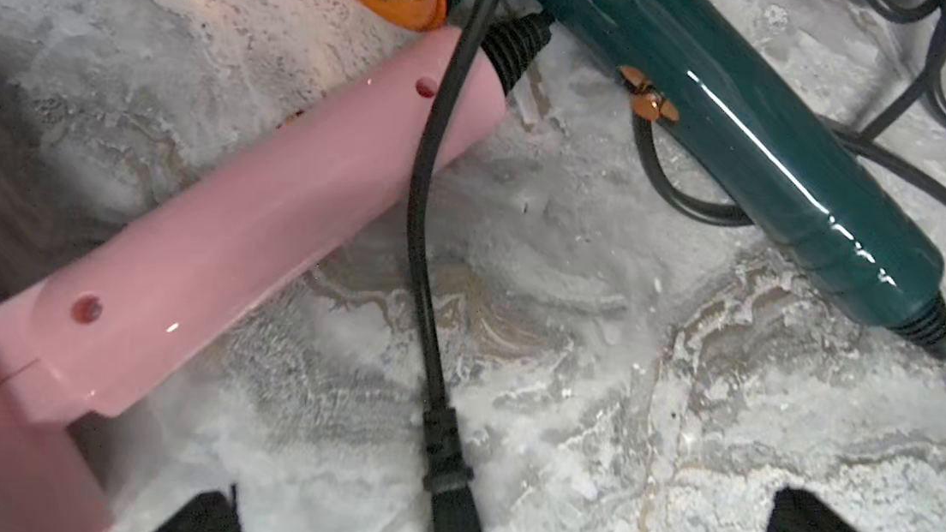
the pink dryer near (230, 224) vertical offset from gripper line, tool frame:
21 mm up
lateral correction for the pink dryer near (230, 224):
67 mm to the left
the pink dryer near (230, 224) camera depth:
139 mm
